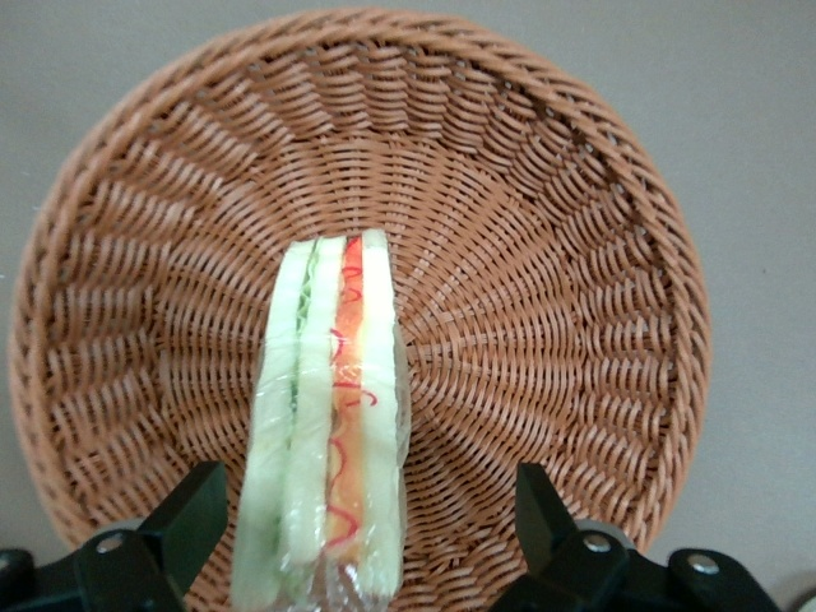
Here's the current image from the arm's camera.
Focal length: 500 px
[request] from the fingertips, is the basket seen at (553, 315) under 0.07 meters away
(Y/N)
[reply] N
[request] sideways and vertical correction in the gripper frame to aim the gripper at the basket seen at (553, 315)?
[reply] 0.086 meters right, 0.035 meters up
